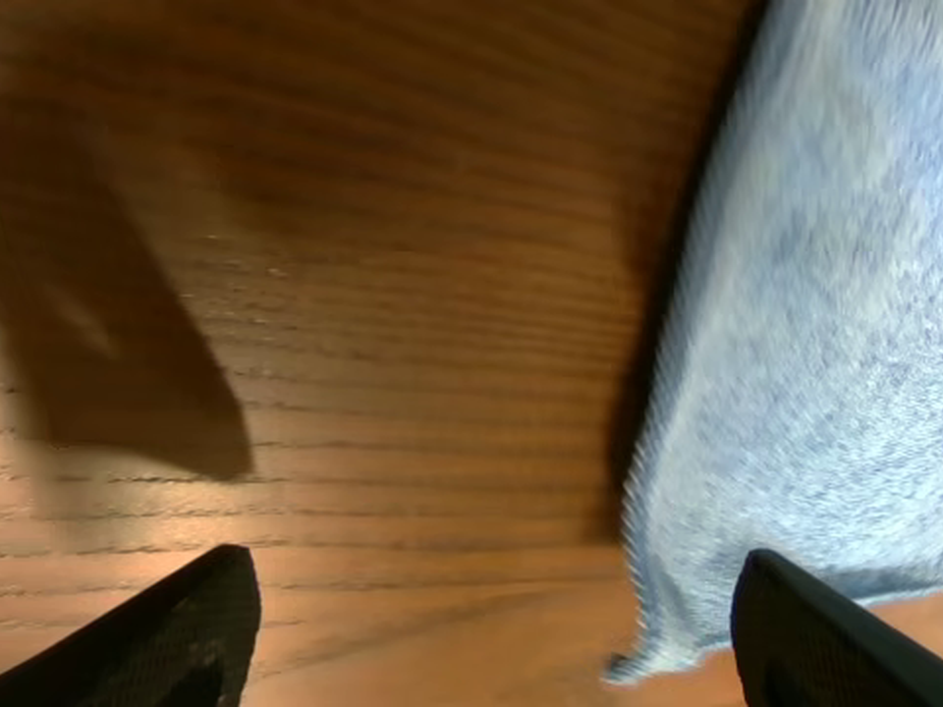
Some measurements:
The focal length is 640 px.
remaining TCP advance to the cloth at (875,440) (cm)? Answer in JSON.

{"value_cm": 7.4}

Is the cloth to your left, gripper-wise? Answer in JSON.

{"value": false}

